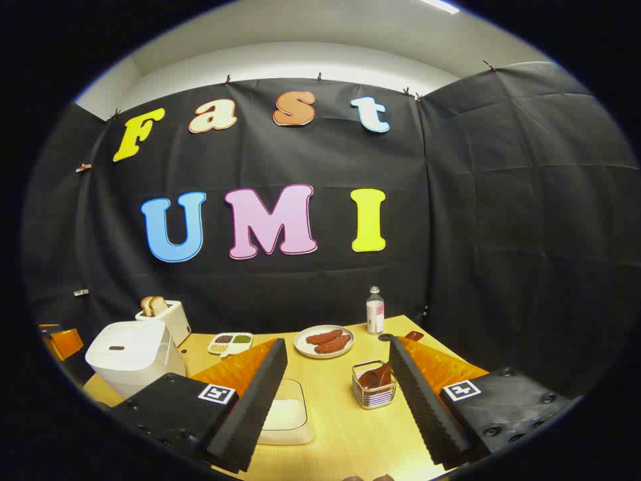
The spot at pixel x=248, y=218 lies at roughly 78.1 cm from the camera.
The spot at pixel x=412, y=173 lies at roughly 101.5 cm from the camera.
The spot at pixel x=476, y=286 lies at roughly 73.4 cm from the camera.
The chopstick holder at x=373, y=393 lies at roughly 28.7 cm from the camera.
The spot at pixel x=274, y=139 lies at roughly 80.1 cm from the camera.
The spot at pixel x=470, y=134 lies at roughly 71.5 cm from the camera.
